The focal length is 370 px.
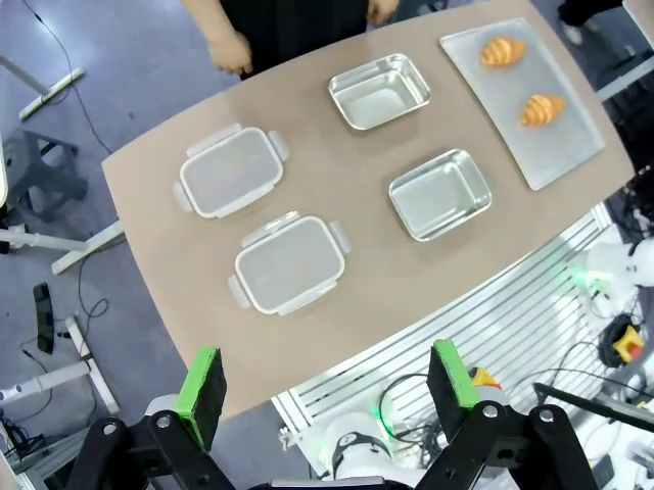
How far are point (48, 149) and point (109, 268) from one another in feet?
2.38

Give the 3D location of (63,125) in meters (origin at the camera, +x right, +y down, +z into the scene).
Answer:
(-1.453, -0.694, 1.602)

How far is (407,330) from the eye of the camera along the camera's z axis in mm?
825

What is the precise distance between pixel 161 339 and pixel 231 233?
115.7 cm

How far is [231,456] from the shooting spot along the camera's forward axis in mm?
1499

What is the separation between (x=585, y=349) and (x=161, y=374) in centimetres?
169.9

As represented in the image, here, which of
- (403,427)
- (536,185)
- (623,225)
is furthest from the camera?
(623,225)

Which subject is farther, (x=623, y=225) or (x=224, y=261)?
(x=623, y=225)

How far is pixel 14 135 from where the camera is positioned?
3.667 feet

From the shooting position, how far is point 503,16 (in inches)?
30.06

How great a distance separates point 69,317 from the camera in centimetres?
153.0

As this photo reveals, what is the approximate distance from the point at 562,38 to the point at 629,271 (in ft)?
6.29

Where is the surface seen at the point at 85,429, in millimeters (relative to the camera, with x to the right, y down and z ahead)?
(-1274, 945, 1499)

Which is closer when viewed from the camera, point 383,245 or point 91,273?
point 383,245

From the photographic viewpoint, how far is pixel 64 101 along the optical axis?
160.8 cm

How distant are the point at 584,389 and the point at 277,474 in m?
1.34

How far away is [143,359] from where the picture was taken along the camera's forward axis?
156.8cm

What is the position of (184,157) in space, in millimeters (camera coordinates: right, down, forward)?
(-288, -188, 698)

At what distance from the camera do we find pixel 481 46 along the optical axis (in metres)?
0.75

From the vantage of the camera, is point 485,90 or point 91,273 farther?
point 91,273

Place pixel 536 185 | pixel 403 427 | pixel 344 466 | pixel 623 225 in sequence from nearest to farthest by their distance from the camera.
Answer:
1. pixel 344 466
2. pixel 536 185
3. pixel 403 427
4. pixel 623 225

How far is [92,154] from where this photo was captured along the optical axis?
1.60 metres

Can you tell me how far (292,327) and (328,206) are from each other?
0.777 feet
